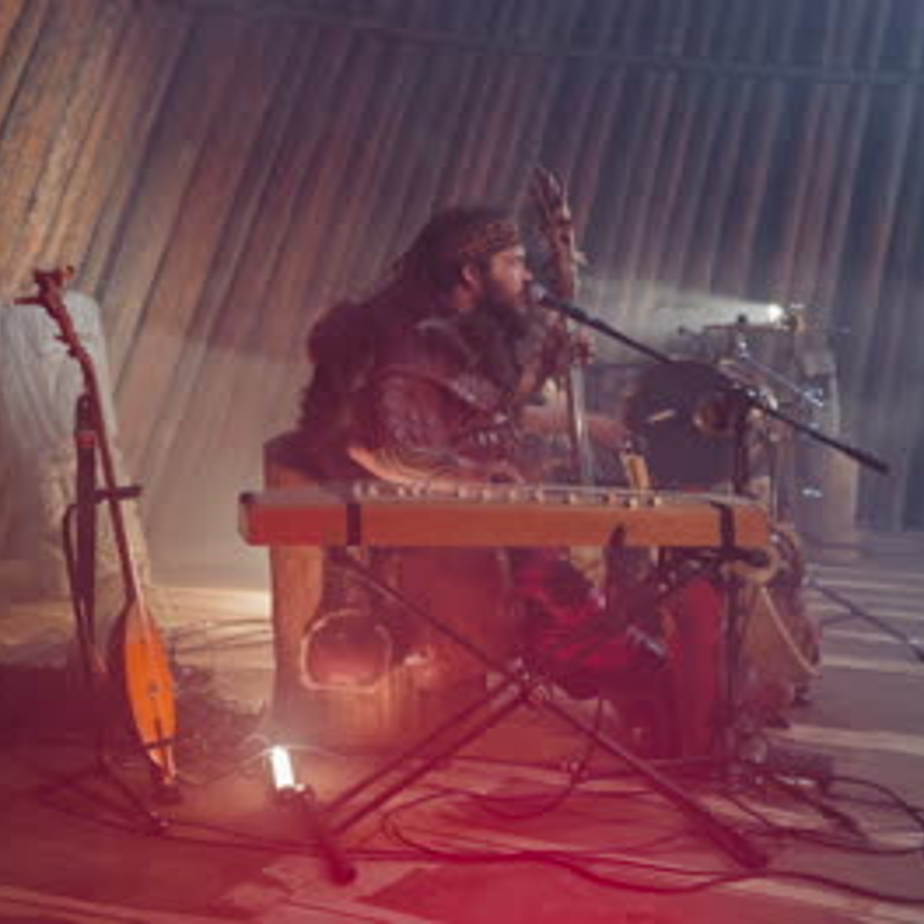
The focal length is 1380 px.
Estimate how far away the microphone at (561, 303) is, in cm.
292.6
